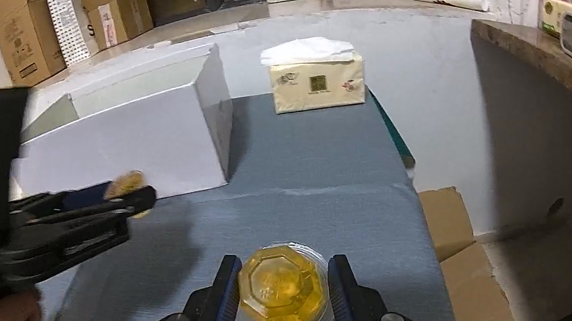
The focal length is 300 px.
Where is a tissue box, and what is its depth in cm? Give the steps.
Pixel: (313, 85)
Edge pixels: (272, 91), (363, 77)
Size in pixels = sqrt((363 - 272)**2 + (91 - 77)**2) = 92 px
Real size ~ 13.3 cm
Depth = focal length * real size / size in pixels = 300 * 13.3 / 92 = 43.4 cm
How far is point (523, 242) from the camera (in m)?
0.81
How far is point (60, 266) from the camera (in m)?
0.12
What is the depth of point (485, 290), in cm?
52.5
